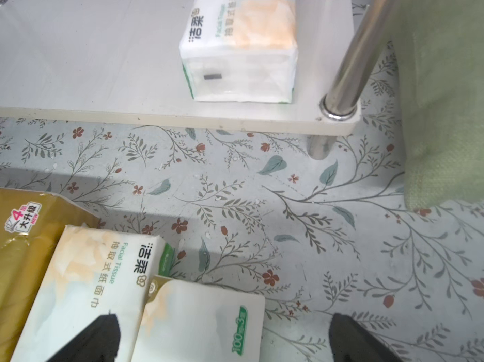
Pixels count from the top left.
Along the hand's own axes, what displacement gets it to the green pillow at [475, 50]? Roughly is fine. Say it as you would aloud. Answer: right by one hundred eighty-eight millimetres, up by one hundred six millimetres and forward by one hundred forty-one millimetres
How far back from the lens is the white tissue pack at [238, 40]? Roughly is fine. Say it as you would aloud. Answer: one hundred sixty-four millimetres
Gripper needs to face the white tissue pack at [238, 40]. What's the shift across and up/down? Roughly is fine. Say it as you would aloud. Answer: right by nine millimetres and up by one hundred ten millimetres
